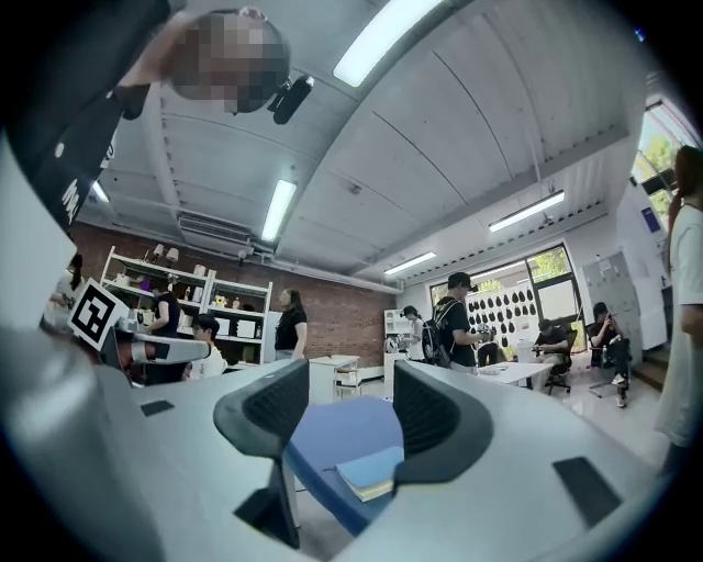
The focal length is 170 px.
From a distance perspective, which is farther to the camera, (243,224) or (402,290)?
(402,290)

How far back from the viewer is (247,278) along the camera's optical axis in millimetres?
3317

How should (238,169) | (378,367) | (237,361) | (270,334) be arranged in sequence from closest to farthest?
1. (238,169)
2. (237,361)
3. (270,334)
4. (378,367)

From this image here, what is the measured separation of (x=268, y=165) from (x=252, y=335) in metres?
2.535

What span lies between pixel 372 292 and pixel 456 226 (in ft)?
10.447

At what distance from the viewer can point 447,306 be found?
137.6 centimetres

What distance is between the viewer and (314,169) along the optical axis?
5.816 ft

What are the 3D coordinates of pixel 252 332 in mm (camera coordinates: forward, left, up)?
(2493, 1632, -879)

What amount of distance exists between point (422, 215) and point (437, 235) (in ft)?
1.527

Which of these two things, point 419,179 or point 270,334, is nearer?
point 419,179

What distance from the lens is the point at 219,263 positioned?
9.958 feet

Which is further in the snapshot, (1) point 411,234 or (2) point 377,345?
(2) point 377,345

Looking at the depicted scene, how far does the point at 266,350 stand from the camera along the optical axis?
270.1cm

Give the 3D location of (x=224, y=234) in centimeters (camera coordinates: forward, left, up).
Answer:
(251.9, 223.3, 81.0)

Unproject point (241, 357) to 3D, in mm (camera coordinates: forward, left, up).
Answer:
(2679, 2066, -1481)

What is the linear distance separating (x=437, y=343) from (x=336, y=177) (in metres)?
2.133

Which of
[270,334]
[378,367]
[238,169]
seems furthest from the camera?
[378,367]

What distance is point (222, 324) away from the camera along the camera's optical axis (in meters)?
2.276

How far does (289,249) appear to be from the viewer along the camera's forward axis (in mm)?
3590

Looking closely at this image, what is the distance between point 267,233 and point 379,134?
6.391 ft

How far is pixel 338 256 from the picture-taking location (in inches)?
153.09

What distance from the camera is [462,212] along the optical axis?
2.167 m

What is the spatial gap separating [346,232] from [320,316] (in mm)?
2154
